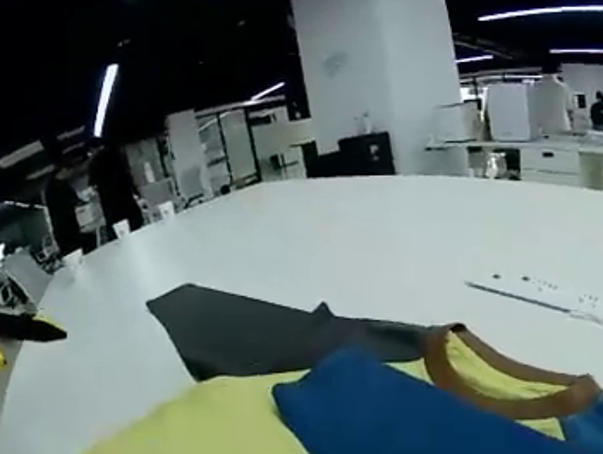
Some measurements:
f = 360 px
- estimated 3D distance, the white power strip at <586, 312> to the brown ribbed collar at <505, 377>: 133 mm
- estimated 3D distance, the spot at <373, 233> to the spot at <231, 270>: 249 mm
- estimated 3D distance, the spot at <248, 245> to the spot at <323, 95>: 2580 mm
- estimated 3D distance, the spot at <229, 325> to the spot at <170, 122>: 5805 mm
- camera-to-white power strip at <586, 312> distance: 250 mm
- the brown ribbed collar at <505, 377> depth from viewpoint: 204 mm
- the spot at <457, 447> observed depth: 161 mm
